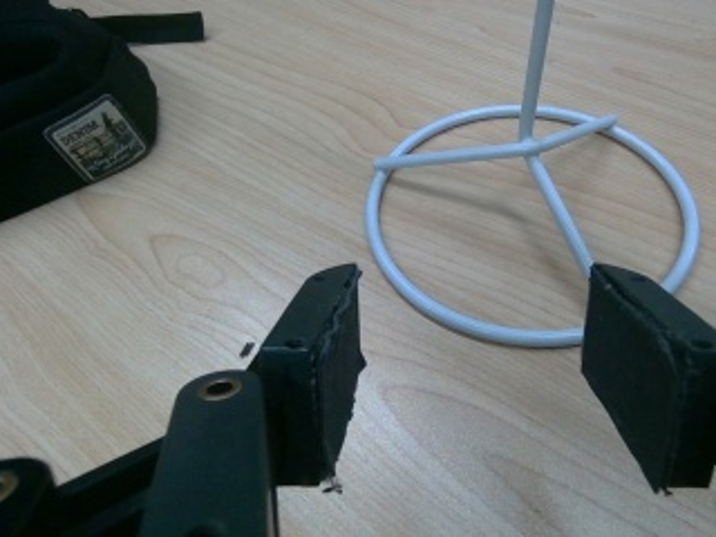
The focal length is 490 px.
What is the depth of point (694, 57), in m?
0.27
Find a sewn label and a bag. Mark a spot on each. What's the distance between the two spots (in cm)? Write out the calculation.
Sewn label: at (95, 139), depth ≈ 21.9 cm
Bag: at (57, 104), depth ≈ 20.8 cm
Offset in the image plane ≈ 1.5 cm
Depth offset = 21.9 − 20.8 = 1.1 cm
Total distance = √(offset in the image plane² + depth offset²) = √(1.5² + 1.1²) = 1.9 cm
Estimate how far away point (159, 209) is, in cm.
21.8
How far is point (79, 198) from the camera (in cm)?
22.6
